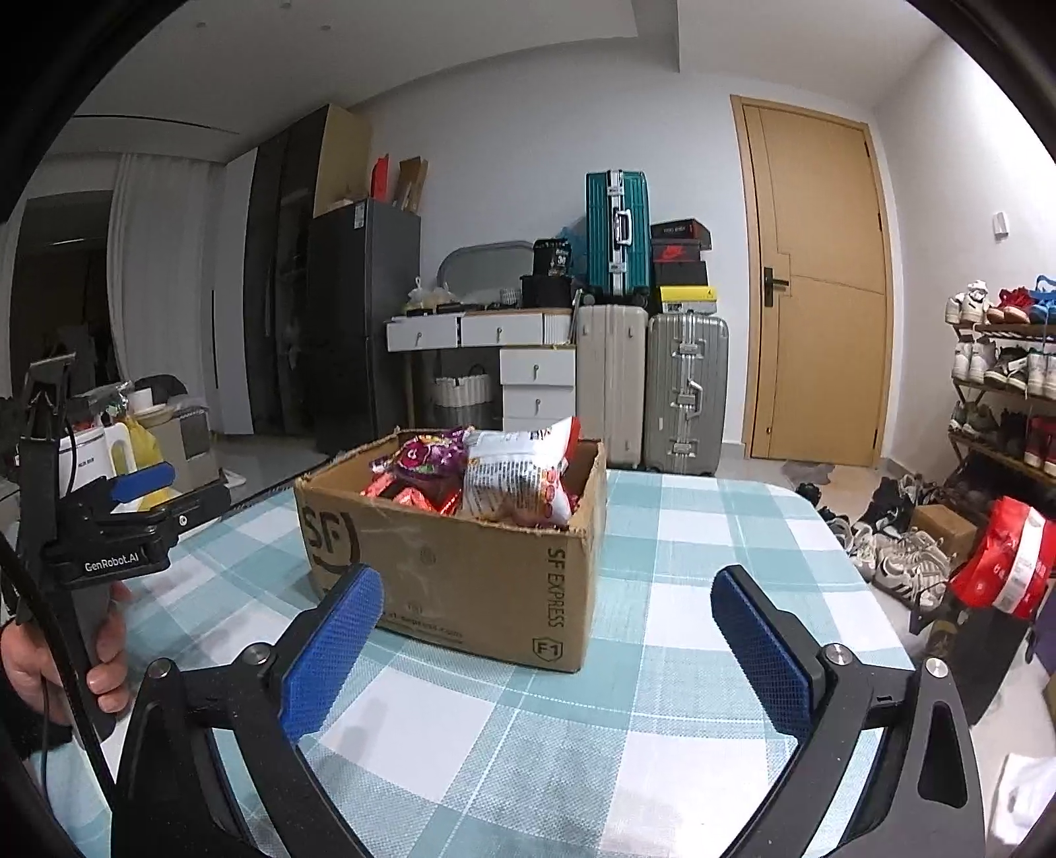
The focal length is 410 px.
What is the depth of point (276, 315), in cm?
229.3
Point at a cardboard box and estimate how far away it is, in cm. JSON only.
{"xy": [500, 591], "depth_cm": 21.8}
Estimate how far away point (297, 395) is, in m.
2.420
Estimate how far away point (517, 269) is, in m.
2.160
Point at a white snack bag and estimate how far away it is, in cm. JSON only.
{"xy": [511, 468], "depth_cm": 25.2}
